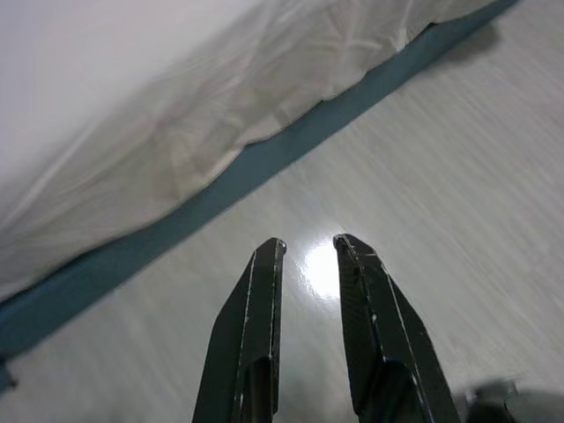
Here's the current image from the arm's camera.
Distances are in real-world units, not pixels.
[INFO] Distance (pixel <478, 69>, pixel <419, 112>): 25.5 cm
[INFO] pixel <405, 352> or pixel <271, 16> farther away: pixel <271, 16>
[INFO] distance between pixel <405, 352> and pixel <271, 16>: 45.3 cm
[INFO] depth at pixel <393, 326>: 7.3 cm
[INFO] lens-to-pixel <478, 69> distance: 101.1 cm
